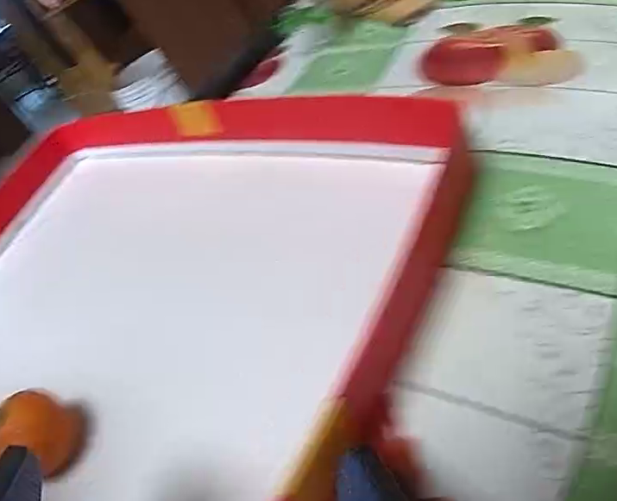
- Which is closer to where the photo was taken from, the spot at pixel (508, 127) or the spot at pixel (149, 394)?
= spot at pixel (149, 394)
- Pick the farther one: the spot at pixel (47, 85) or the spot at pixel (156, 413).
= spot at pixel (47, 85)
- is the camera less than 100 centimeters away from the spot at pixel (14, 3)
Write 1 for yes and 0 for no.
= 0
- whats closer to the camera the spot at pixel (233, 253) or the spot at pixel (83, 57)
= spot at pixel (233, 253)
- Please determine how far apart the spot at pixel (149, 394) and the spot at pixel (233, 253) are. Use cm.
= 6.4
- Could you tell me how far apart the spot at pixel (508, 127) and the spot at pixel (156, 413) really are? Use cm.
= 17.6
